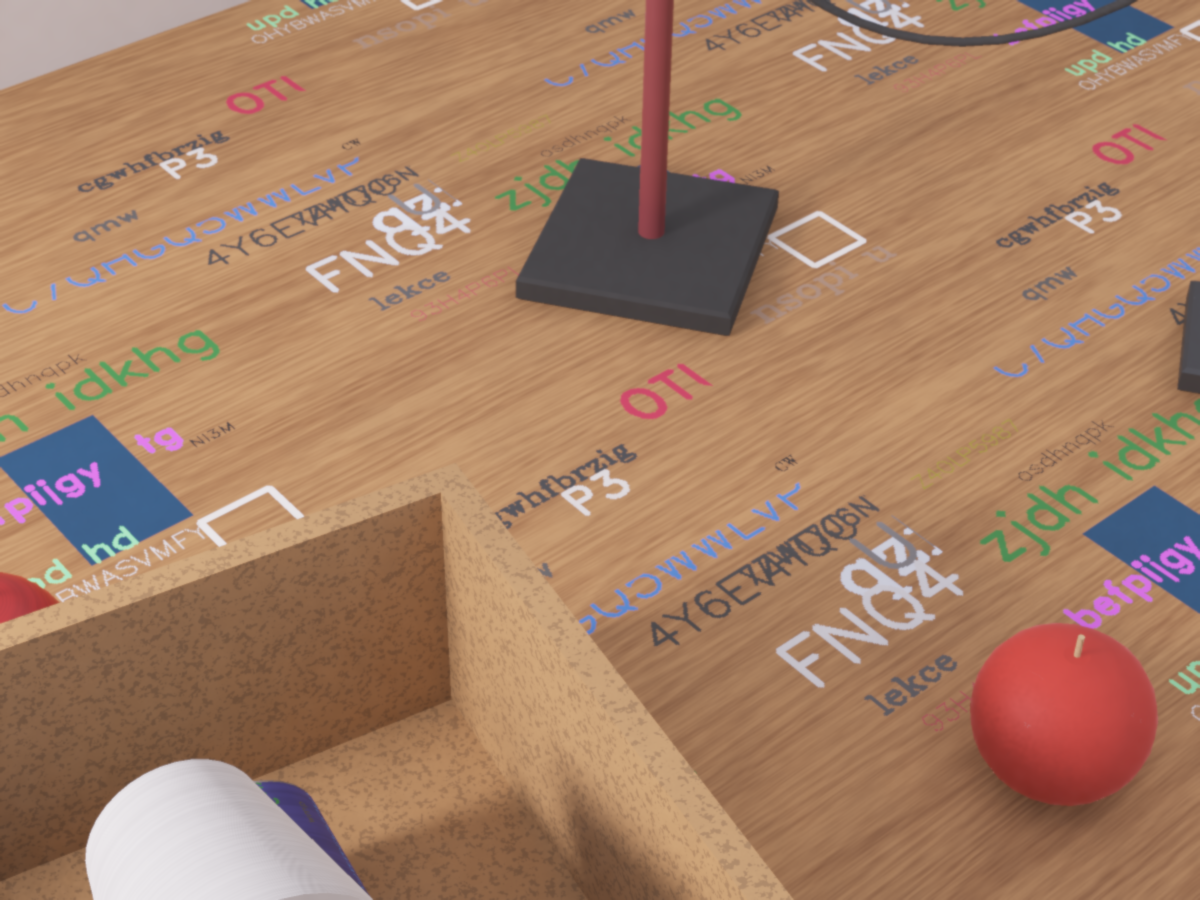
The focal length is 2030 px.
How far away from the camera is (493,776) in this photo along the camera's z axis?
0.818 meters

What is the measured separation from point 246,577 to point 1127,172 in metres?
0.638

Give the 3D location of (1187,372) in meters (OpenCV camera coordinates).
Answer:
(0.292, -0.038, 1.007)

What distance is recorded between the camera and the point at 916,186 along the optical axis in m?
1.153

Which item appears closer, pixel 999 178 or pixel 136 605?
pixel 136 605

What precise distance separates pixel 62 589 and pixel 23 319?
8.09 inches

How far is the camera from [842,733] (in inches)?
33.17

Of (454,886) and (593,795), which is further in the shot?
(454,886)

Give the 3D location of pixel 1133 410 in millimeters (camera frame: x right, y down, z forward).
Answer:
(264, -20, 1004)

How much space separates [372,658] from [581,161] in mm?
421

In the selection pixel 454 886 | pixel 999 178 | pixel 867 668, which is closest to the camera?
pixel 454 886

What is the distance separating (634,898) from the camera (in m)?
0.725

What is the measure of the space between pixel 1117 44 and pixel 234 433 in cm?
63.4

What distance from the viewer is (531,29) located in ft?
4.207

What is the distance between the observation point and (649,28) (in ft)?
3.293

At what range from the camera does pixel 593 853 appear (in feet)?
2.459

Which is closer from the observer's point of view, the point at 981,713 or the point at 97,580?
the point at 981,713

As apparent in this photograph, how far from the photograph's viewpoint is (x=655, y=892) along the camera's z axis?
2.309ft

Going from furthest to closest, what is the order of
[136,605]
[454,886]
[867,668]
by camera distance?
[867,668] → [454,886] → [136,605]

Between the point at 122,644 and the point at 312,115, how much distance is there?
53.8cm

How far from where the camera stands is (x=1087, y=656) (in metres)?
0.785

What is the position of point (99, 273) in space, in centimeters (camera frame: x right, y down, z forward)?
(-26.6, -9.4, 107.9)

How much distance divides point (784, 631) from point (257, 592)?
0.248 metres
